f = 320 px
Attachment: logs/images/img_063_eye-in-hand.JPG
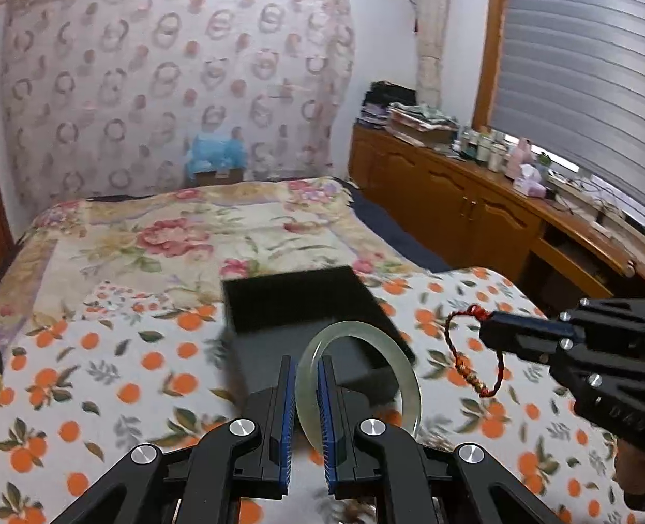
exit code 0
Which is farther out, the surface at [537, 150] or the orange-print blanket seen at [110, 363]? The surface at [537, 150], I'd say.
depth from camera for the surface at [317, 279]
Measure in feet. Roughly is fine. Roughly 1 foot.
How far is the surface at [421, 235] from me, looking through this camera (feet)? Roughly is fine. That's 6 feet.
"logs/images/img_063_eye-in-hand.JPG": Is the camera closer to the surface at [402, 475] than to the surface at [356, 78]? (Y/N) Y
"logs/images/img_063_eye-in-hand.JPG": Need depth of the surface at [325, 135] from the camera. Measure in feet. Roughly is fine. Estimated at 7 feet.
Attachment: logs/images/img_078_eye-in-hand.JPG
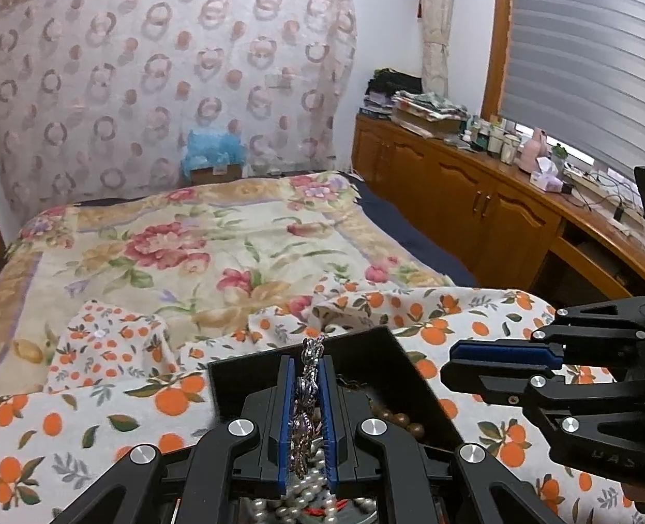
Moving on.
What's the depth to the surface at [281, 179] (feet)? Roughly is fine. Roughly 4 feet.
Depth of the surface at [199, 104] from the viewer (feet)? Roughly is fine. Depth: 5 feet.
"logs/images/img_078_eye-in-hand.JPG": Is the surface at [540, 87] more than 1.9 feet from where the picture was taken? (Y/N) Y
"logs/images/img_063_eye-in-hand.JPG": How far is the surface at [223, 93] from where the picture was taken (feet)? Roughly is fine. 6 feet from the camera.
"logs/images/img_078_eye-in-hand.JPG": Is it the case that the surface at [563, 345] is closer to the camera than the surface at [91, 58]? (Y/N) Y
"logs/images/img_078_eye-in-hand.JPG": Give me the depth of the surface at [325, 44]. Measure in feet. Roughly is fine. Approximately 5 feet.
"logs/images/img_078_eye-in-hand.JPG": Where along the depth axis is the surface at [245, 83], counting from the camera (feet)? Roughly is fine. 5 feet, roughly.
